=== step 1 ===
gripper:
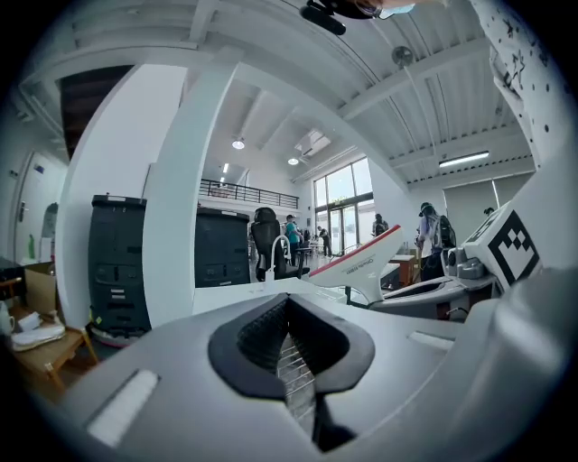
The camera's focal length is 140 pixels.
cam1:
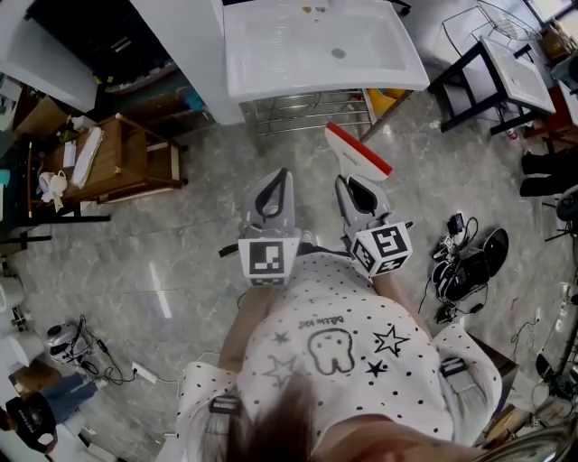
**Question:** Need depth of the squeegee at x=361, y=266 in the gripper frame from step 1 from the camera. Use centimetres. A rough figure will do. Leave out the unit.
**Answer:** 16

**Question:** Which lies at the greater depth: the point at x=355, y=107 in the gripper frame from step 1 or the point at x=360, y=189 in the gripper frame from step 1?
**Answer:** point at x=360, y=189 in the gripper frame from step 1

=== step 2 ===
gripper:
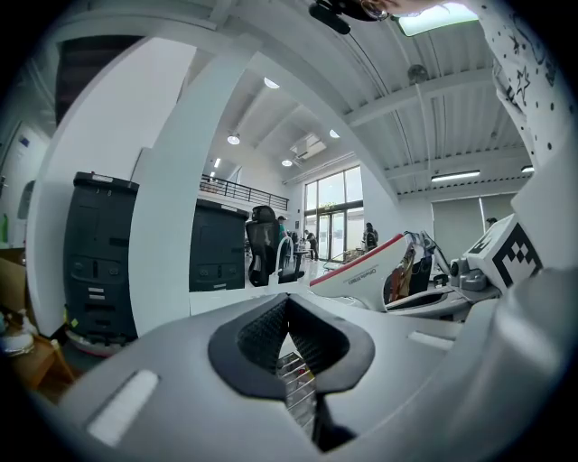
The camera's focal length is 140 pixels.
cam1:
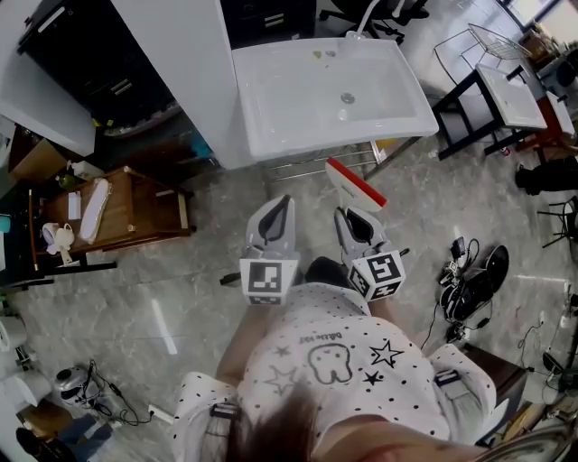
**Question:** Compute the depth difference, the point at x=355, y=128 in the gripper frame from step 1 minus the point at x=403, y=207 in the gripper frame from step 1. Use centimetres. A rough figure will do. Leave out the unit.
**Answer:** -204

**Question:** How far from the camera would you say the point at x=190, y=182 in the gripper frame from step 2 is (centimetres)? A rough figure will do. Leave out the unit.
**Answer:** 40

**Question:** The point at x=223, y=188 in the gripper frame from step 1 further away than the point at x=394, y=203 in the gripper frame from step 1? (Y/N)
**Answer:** Y

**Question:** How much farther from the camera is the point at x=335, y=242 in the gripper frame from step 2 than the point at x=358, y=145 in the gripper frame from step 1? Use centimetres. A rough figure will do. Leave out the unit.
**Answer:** 393

